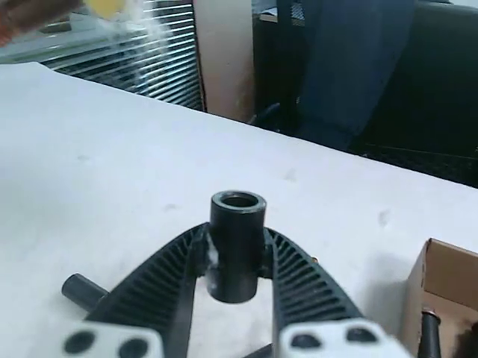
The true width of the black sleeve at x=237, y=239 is 2.0 cm.
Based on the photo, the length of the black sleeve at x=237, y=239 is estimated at 4.1 cm.
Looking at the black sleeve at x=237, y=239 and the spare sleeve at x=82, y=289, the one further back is the spare sleeve.
